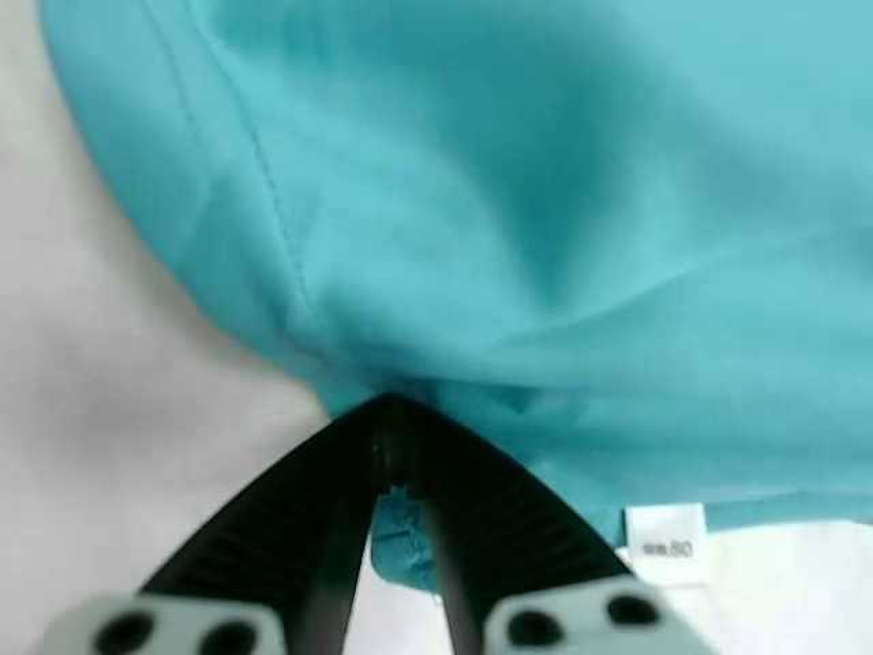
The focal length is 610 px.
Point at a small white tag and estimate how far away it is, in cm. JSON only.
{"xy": [674, 553], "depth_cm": 13.7}
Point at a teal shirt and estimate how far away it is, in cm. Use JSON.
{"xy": [574, 224], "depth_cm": 12.1}
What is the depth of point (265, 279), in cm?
11.7
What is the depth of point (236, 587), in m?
0.081
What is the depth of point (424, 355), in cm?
12.4
